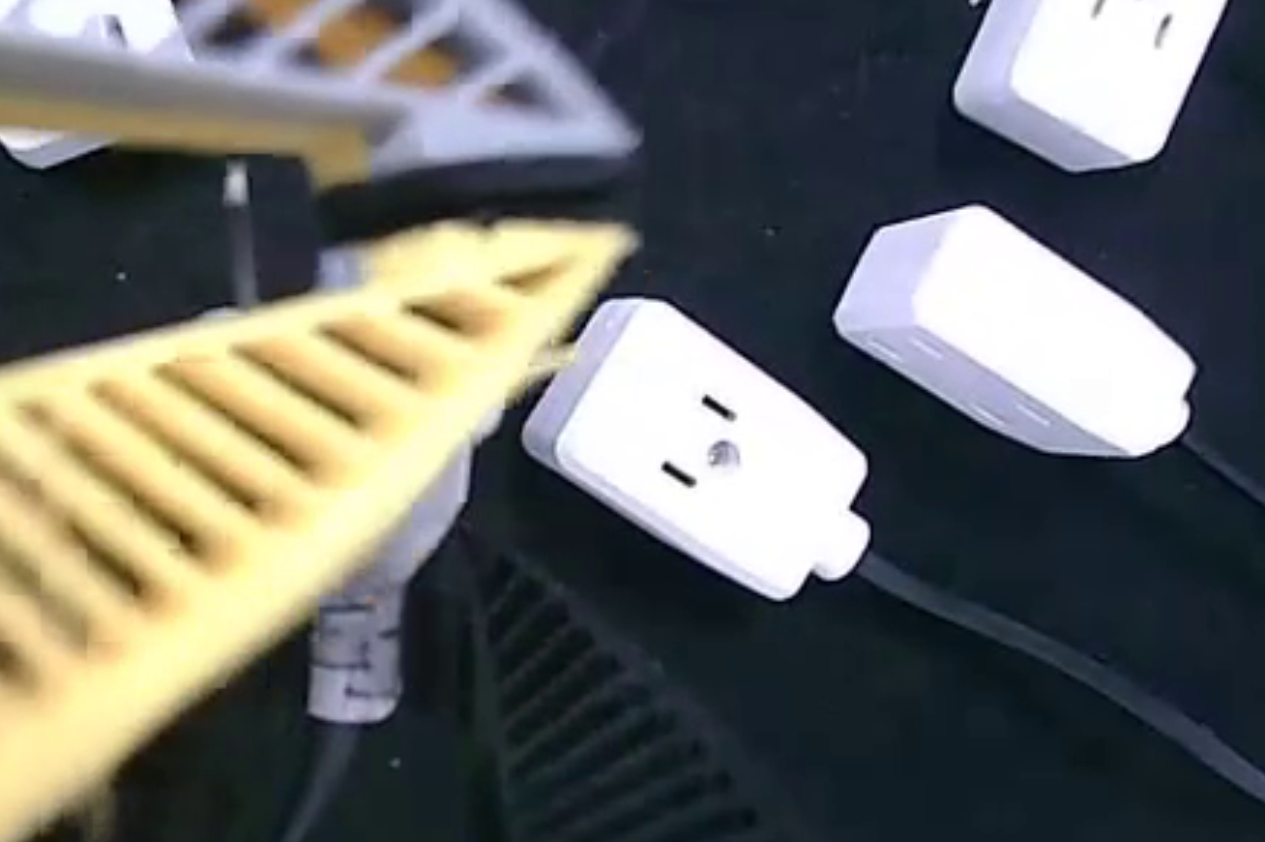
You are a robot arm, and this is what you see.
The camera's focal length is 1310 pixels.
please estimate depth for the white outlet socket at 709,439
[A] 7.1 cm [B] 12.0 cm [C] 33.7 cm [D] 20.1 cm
[D]
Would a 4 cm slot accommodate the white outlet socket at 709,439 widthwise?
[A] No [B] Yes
[B]
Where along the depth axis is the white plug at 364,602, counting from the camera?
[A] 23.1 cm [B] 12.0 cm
[B]
